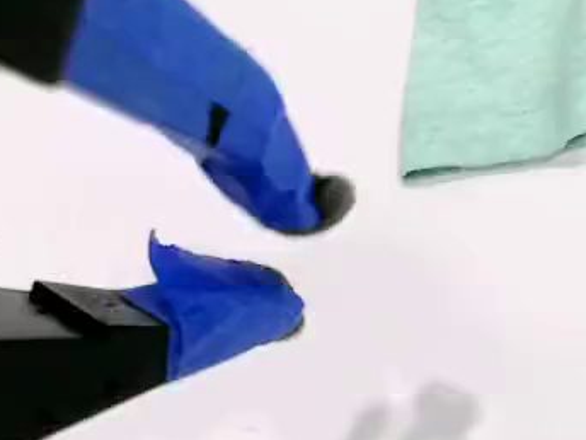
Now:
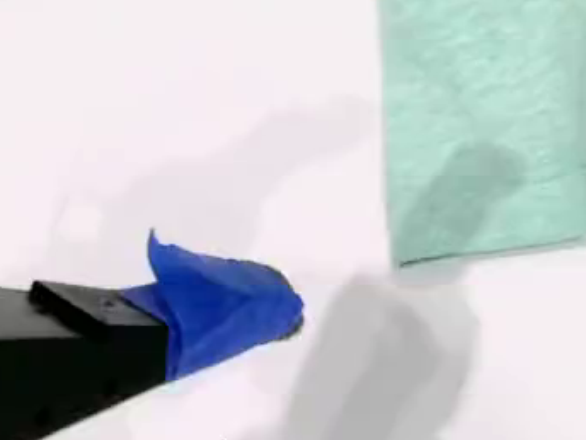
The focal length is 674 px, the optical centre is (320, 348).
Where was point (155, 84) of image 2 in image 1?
[233, 30]
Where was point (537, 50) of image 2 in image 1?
[534, 11]
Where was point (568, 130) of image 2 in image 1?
[548, 71]
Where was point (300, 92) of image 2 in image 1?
[349, 41]
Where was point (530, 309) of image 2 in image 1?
[500, 213]
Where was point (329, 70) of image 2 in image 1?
[375, 25]
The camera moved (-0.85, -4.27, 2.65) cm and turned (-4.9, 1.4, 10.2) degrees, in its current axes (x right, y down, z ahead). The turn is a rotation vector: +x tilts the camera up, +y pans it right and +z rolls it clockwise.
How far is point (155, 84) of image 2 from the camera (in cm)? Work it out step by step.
In image 1: (233, 30)
Lens distortion: small
Corrected for the turn = (233, 30) rotated by (4.9, -1.4, -10.2) degrees = (149, -22)
Shift in y = -22 − 84 = -106 px
Pixels from centre = -22 − 348 = -370 px
Depth = (focal length × move down − pixels from centre × move ahead) ÷ shift = (674 × (-4.27) − (-370) × 2.65) ÷ (-106) = (-2877.98 − (-980.5)) ÷ (-106) = -1897.48 ÷ (-106) = 17.9 cm
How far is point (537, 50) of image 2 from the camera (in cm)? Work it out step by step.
In image 1: (534, 11)
Lens distortion: small
Corrected for the turn = (534, 11) rotated by (4.9, -1.4, -10.2) degrees = (456, -95)
Shift in y = -95 − 50 = -145 px
Pixels from centre = -95 − 348 = -443 px
Depth = (focal length × move down − pixels from centre × move ahead) ÷ shift = (674 × (-4.27) − (-443) × 2.65) ÷ (-145) = (-2877.98 − (-1173.95)) ÷ (-145) = -1704.03 ÷ (-145) = 11.8 cm
